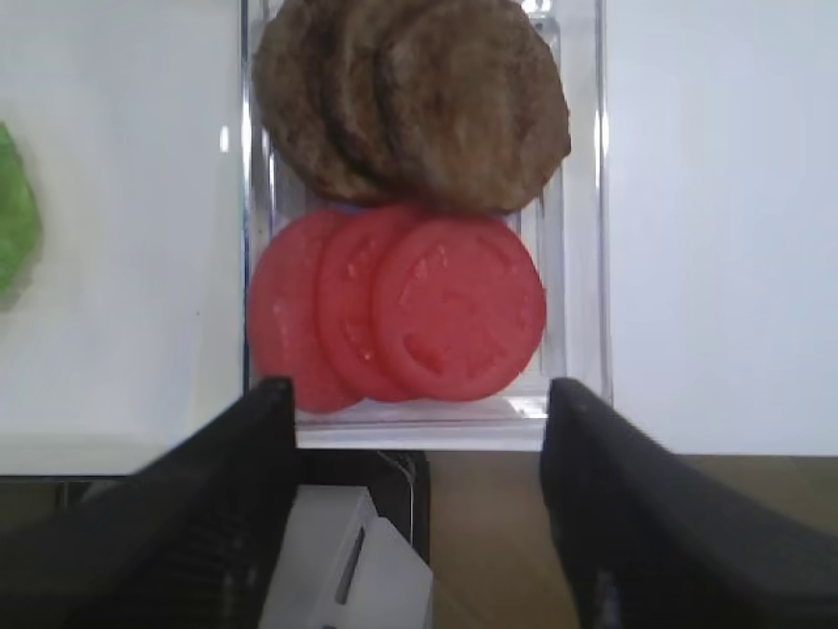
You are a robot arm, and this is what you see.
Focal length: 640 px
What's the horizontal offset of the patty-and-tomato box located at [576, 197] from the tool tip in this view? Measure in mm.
right 73 mm

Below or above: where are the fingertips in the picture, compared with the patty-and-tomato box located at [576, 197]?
below

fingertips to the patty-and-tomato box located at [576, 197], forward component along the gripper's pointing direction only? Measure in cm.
18.6 cm

